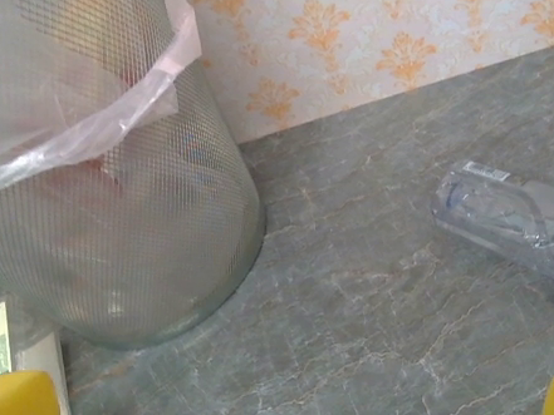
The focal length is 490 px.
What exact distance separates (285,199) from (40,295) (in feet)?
0.72

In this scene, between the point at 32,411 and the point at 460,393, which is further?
the point at 460,393

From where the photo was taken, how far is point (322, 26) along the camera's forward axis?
46.7 centimetres

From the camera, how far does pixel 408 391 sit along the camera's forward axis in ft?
1.00

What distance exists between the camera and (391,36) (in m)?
0.47

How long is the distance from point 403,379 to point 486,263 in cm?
10.3

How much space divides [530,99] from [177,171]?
324 mm

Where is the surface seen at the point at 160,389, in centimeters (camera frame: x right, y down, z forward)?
(-8.9, 13.9, 37.7)

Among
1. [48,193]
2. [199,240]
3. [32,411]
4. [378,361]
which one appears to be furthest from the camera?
[199,240]

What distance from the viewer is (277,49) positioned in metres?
0.48

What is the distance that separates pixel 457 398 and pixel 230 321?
18.0cm

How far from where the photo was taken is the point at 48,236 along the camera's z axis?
0.994 ft

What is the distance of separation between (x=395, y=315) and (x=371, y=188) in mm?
130

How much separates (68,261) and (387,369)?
8.67 inches

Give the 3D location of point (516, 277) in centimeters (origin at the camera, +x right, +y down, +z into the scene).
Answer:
(16.5, 4.8, 32.8)

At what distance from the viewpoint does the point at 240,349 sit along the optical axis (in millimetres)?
374

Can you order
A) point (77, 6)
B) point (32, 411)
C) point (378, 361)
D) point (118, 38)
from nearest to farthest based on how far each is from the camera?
1. point (32, 411)
2. point (77, 6)
3. point (118, 38)
4. point (378, 361)

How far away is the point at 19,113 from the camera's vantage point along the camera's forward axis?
9.11 inches

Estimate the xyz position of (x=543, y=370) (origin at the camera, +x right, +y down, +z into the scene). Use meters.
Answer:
(0.159, 0.097, 0.283)

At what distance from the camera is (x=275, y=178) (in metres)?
0.49

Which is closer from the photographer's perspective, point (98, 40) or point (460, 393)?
point (98, 40)

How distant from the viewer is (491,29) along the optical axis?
46.4cm

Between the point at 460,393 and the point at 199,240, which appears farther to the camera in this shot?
the point at 199,240
